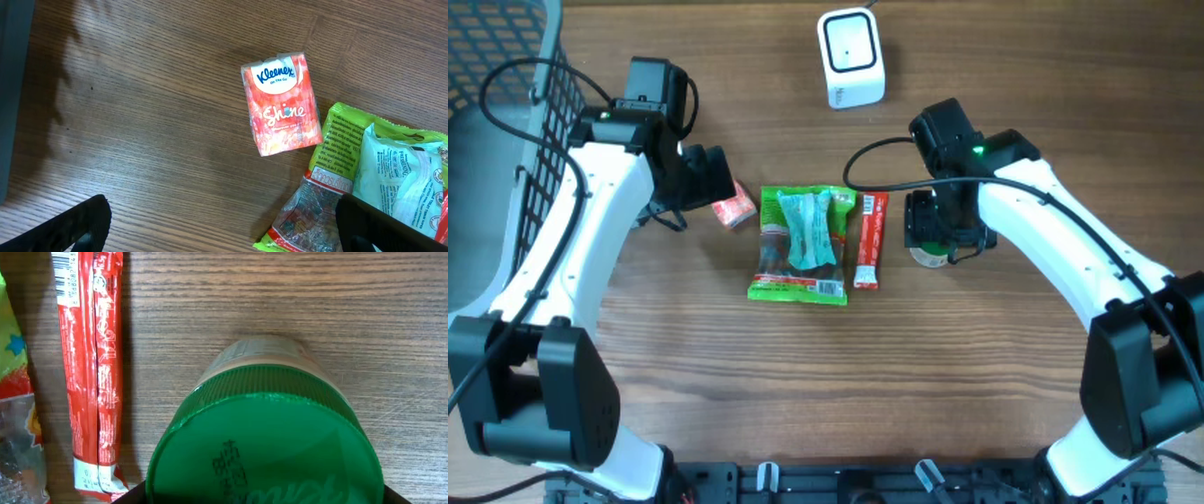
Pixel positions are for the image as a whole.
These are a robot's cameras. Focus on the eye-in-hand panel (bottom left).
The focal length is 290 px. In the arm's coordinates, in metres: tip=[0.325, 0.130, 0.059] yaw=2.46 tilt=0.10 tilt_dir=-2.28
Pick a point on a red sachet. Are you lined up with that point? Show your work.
Red sachet: pixel (94, 360)
Going straight down, the gripper lands at: (263, 493)
Gap right in the picture ~ -0.084 m
Gap up in the picture ~ 0.029 m
Picture right, in the arm's axes = (cos(yaw), sin(yaw)) = (cos(2.46), sin(2.46)) = (-0.777, 0.630)
Picture up, in the arm's axes = (-sin(yaw), cos(yaw)) = (-0.630, -0.777)
Move = gap right * picture right + gap up * picture up = -0.084 * (-0.777, 0.630) + 0.029 * (-0.630, -0.777) = (0.047, -0.075) m
Goal = tip + move = (0.325, 0.130) + (0.047, -0.075) = (0.372, 0.055) m
Distance to move = sqrt(0.047**2 + (-0.075)**2) = 0.089 m
Lined up (within 0.02 m)? 0.089 >= 0.02, so no
